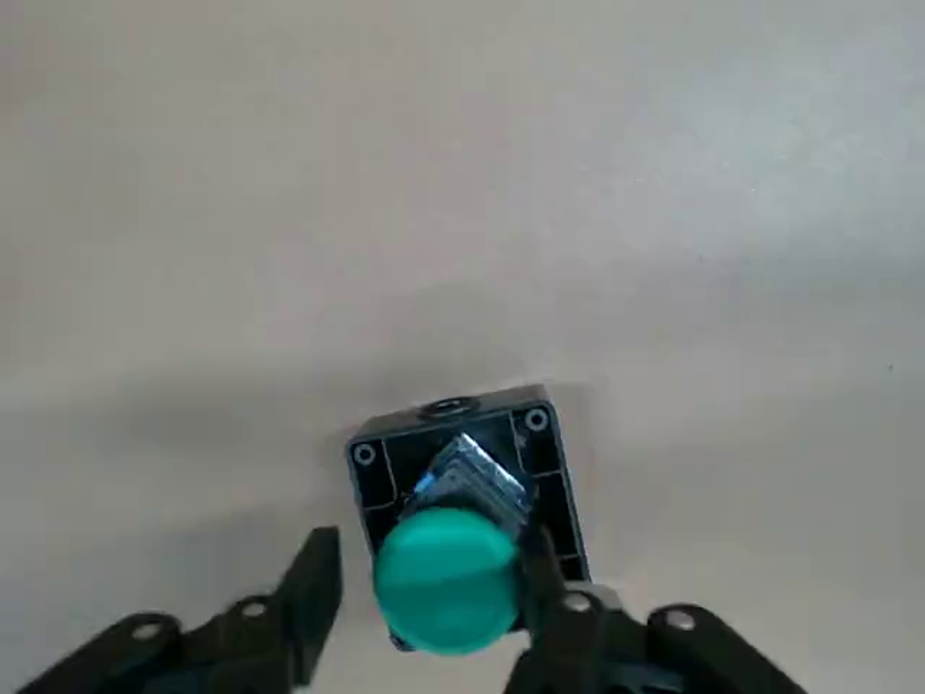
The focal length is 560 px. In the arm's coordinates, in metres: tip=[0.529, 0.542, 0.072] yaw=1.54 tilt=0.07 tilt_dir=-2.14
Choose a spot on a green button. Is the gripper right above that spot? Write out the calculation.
Green button: pixel (447, 580)
Where the gripper would land: (433, 545)
Gap right in the picture: about 0.006 m
Gap up in the picture: about -0.002 m
Picture right, in the arm's axes = (cos(yaw), sin(yaw)) = (cos(1.54), sin(1.54)) = (0.031, 1.000)
Picture up, in the arm's axes = (-sin(yaw), cos(yaw)) = (-1.000, 0.031)
Move = gap right * picture right + gap up * picture up = 0.006 * (0.031, 1.000) + (-0.002) * (-1.000, 0.031) = (0.002, 0.006) m
Target = tip + move = (0.529, 0.542) + (0.002, 0.006) = (0.531, 0.548) m
Distance to move = sqrt(0.002^2 + 0.006^2) = 0.006 m
Lined up (within 0.02 m)? 0.006 < 0.02, so yes
